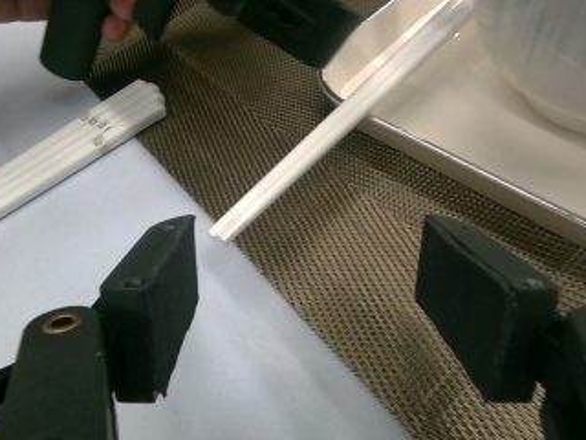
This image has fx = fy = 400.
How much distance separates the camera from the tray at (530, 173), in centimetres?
14.7 cm.
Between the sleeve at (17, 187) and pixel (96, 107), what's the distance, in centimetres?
5.5 cm.
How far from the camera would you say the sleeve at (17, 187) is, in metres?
0.176 m.
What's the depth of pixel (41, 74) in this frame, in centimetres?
23.8 cm.
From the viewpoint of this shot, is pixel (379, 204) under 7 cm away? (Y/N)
N.
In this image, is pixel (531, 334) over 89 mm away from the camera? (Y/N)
N.
